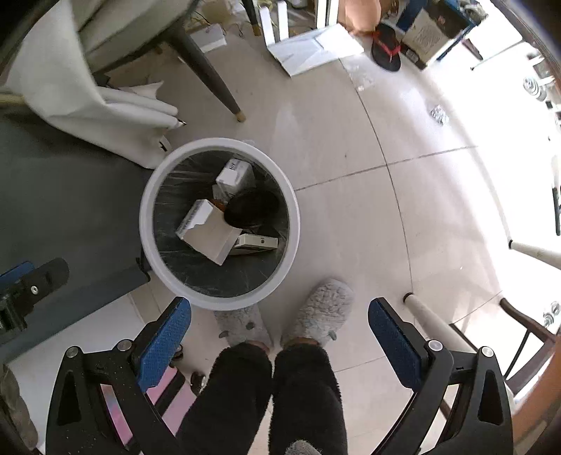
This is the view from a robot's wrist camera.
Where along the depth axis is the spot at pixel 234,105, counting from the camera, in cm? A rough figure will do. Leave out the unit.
41

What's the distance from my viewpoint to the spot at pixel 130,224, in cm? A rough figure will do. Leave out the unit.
45

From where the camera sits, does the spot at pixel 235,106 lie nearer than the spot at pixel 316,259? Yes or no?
Yes.

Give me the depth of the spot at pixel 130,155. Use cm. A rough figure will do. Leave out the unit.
40

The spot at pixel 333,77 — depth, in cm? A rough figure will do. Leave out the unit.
46

